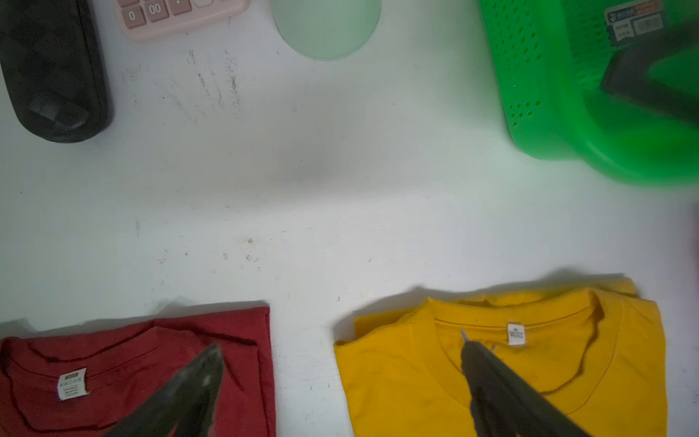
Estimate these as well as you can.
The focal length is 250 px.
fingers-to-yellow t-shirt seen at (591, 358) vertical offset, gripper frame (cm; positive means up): -11
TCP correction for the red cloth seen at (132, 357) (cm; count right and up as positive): -19, -11
